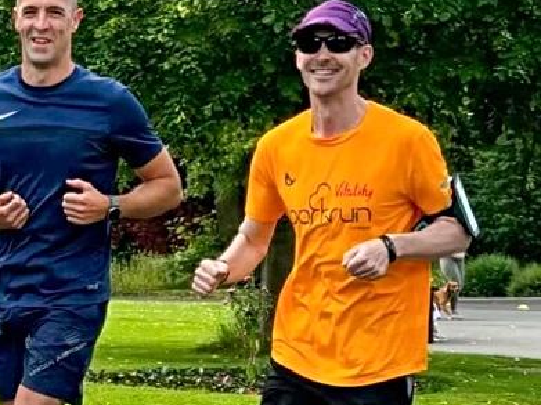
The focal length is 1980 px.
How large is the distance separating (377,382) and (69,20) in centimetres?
185

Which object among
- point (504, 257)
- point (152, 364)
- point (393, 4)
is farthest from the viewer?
point (504, 257)

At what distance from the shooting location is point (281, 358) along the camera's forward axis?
6.41 metres

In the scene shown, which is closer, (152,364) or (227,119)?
(227,119)

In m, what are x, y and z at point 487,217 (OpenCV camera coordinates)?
(5.61, 0.39, 50.99)

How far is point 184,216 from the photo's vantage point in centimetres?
4619

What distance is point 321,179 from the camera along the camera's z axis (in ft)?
20.7

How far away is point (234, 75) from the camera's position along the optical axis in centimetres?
1590

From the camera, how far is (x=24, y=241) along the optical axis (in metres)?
7.03

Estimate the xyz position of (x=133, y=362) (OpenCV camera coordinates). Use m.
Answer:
(-1.36, 1.60, 19.69)

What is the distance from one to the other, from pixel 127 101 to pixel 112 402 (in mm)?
8059

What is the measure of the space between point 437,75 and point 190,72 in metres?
2.03

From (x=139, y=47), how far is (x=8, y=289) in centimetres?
918

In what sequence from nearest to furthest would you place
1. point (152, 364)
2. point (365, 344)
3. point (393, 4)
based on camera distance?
point (365, 344) → point (393, 4) → point (152, 364)

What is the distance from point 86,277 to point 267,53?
8880 mm

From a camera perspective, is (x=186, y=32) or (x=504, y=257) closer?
(x=186, y=32)

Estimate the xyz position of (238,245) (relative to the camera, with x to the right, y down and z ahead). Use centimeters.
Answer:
(-11, 15, 672)

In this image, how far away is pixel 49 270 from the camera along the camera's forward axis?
7.00 meters

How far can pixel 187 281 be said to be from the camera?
45.8 m

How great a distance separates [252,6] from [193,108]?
95 cm

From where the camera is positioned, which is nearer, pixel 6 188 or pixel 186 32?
pixel 6 188

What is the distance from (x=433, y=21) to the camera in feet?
51.3

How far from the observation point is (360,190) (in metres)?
6.24
